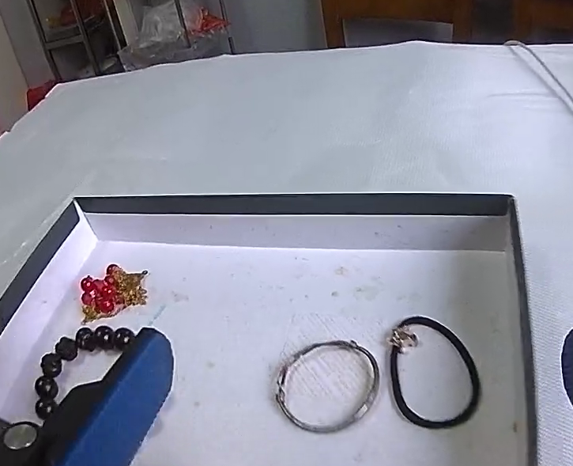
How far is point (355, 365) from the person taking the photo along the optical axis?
0.752ft

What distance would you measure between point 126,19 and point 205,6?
343 mm

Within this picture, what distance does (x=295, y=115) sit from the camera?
43.3 centimetres

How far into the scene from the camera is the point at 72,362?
0.269 m

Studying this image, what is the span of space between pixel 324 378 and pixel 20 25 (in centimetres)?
264.7

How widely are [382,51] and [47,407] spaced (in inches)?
18.22

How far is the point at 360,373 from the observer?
0.225 meters

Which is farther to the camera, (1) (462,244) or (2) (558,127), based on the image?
(2) (558,127)

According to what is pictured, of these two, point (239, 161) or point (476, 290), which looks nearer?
point (476, 290)

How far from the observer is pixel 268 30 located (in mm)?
1303

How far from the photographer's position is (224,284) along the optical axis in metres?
0.291

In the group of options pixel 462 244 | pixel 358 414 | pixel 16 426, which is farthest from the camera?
pixel 462 244

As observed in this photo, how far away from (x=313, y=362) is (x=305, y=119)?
247mm

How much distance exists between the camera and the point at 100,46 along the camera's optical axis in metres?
2.300

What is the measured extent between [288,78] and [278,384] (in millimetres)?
354

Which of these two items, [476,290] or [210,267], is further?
[210,267]

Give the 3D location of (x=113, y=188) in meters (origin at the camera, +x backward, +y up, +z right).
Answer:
(-0.409, 0.037, -0.154)

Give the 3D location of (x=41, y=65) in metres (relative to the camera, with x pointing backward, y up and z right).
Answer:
(-2.331, 0.879, -1.387)

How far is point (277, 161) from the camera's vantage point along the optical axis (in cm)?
38.2

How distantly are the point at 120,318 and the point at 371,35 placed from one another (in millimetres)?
1083

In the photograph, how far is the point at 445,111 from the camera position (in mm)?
382

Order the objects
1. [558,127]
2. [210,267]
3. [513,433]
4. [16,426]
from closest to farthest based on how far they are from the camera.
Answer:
1. [16,426]
2. [513,433]
3. [210,267]
4. [558,127]

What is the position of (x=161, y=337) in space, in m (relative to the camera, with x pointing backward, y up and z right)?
(-0.113, -0.025, -0.030)
